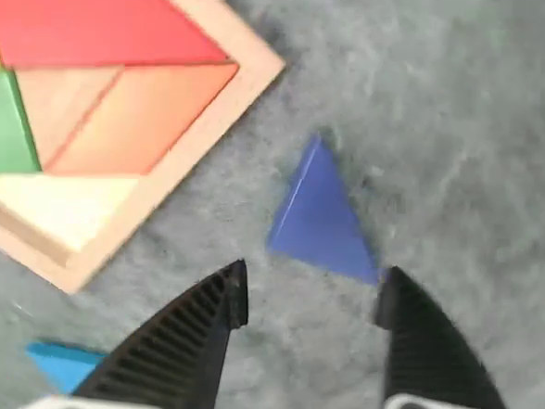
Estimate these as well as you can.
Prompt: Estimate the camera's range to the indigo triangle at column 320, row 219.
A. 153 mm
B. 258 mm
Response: A

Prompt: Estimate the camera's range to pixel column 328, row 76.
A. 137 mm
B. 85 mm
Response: A

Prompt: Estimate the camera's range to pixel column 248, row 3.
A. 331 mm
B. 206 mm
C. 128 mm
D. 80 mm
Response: C

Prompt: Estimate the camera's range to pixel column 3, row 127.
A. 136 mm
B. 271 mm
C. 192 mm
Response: A

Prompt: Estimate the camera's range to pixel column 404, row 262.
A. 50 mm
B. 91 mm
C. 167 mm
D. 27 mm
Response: C

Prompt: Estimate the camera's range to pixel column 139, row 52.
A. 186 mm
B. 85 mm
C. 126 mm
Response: C

